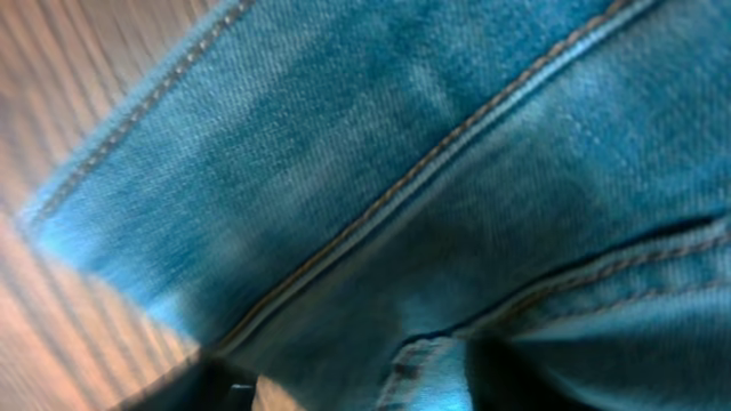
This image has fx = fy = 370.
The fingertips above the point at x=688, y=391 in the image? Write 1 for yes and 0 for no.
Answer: 1
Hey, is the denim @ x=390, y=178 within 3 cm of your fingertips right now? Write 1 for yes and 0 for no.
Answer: 0
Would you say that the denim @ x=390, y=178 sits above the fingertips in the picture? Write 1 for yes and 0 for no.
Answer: 1
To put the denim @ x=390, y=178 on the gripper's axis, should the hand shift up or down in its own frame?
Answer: up
